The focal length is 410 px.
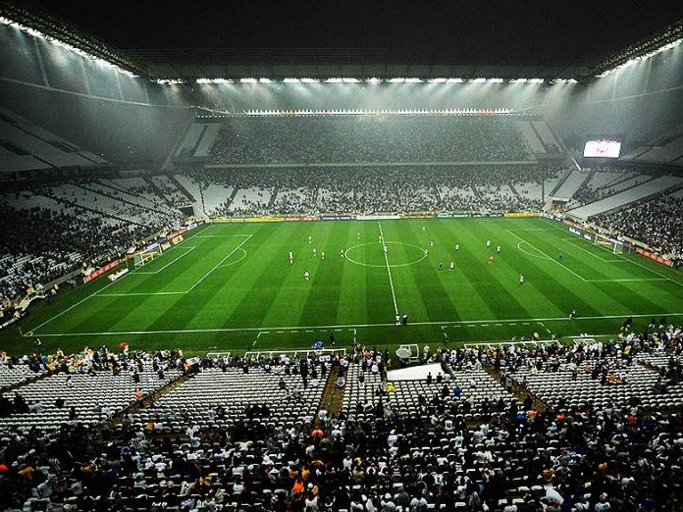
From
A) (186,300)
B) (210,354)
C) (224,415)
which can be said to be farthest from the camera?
(186,300)

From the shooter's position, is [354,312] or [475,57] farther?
[475,57]

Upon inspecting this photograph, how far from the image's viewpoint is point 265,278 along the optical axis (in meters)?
36.7

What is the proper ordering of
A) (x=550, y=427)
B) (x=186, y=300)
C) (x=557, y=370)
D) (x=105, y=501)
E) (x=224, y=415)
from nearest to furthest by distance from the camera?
1. (x=105, y=501)
2. (x=550, y=427)
3. (x=224, y=415)
4. (x=557, y=370)
5. (x=186, y=300)

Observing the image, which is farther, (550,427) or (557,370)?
(557,370)

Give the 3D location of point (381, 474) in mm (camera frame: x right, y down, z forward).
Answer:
(1040, 5548, 10291)

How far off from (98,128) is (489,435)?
69.8 metres

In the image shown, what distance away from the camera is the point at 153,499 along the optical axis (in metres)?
10.3

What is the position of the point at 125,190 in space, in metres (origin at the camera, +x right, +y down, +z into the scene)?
(-30.86, -9.41, 62.09)

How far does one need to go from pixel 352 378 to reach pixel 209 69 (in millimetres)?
69495

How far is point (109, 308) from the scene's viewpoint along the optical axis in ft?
105

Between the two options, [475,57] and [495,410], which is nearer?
[495,410]

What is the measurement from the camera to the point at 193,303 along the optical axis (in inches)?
1266

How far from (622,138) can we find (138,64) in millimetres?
76812

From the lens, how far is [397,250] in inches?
1698

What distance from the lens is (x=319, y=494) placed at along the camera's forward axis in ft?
32.7

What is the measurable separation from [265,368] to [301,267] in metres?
18.4

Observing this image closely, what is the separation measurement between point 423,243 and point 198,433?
35.4m

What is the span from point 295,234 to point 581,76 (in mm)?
63304

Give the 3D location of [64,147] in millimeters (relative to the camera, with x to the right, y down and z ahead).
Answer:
(-35670, -14089, 56730)

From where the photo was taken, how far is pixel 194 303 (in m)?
32.1

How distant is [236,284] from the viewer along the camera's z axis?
35378mm

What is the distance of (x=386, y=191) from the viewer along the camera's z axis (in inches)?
2741
